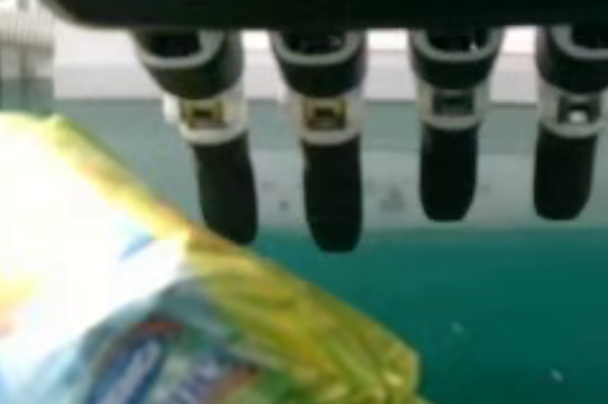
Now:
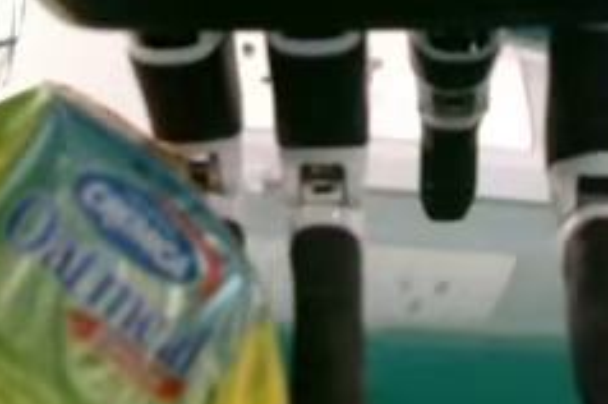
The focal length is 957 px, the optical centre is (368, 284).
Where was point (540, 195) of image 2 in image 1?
hidden
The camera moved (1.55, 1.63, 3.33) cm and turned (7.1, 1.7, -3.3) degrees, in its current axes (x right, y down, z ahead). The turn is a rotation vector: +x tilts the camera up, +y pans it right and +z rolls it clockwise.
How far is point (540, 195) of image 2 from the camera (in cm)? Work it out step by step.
In image 1: hidden, so can't triangulate
Depth by eye ~ 55.1 cm
